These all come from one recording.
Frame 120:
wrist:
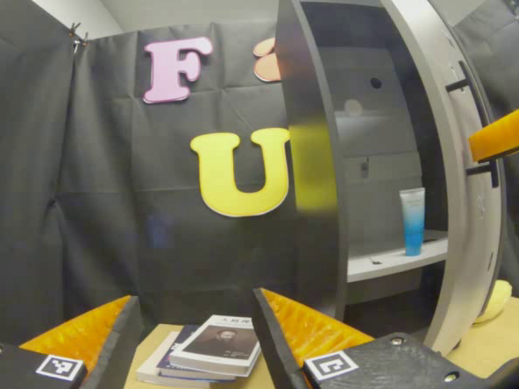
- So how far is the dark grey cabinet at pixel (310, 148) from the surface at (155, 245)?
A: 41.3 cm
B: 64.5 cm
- B: 64.5 cm
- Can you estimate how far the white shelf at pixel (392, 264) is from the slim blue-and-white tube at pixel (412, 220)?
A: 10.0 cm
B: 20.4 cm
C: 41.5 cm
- A: 10.0 cm
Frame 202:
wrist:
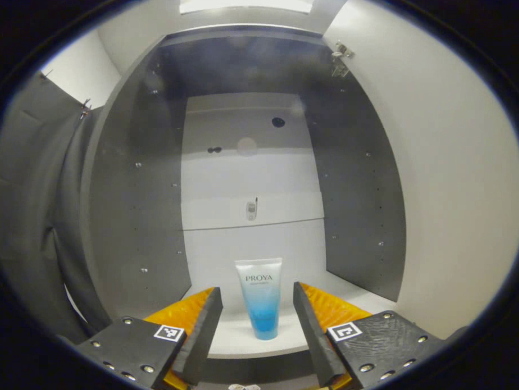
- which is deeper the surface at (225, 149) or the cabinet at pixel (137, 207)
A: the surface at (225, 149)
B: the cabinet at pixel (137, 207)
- A: the surface at (225, 149)
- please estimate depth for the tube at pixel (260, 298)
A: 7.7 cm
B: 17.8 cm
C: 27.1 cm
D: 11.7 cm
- B: 17.8 cm
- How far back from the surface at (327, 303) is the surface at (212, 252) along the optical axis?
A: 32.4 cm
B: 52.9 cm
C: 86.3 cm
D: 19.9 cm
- A: 32.4 cm
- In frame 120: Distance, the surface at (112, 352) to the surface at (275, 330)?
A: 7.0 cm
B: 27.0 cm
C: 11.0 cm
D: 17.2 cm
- A: 7.0 cm
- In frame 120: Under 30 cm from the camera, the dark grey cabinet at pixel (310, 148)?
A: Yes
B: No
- B: No
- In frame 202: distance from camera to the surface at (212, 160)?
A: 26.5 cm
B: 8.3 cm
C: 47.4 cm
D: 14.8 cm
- C: 47.4 cm
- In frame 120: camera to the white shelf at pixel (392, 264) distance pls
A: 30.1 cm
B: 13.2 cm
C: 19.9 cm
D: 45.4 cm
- D: 45.4 cm
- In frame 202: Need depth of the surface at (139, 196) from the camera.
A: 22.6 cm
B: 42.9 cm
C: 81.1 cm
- A: 22.6 cm
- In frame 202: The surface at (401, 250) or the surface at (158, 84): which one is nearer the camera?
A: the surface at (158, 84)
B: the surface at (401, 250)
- B: the surface at (401, 250)
